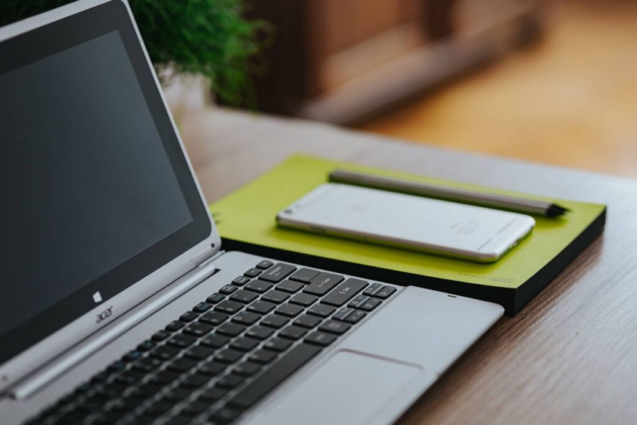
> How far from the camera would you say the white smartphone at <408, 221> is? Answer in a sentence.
It's about 712 millimeters away.
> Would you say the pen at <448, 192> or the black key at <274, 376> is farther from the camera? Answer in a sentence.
I'd go with the pen.
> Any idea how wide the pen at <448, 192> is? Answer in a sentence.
I'd estimate 8 millimeters.
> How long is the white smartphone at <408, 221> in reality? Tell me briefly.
133 millimeters, roughly.
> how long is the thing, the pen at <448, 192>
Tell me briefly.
136 millimeters.
